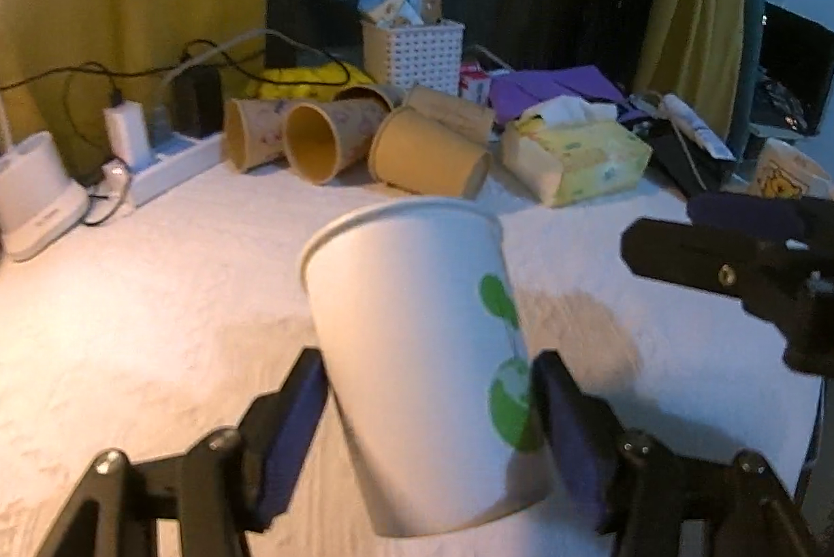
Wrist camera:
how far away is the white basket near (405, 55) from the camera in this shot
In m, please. 0.425 m
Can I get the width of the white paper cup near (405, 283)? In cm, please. 5.2 cm
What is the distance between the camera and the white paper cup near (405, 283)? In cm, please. 10.1 cm
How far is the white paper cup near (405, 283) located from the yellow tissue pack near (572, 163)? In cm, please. 26.4 cm
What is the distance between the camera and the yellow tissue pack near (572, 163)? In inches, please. 12.6 in
